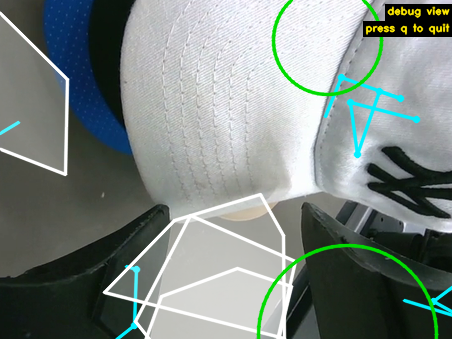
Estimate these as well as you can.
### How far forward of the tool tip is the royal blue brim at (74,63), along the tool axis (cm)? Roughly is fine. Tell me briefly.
Approximately 8 centimeters.

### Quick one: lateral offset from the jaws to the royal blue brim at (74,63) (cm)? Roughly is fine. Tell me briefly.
For the royal blue brim at (74,63): 9 centimeters left.

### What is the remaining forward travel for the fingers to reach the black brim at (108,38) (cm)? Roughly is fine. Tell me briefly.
Something like 7 centimeters.

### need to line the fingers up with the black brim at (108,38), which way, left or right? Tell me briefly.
Going by the photo, left.

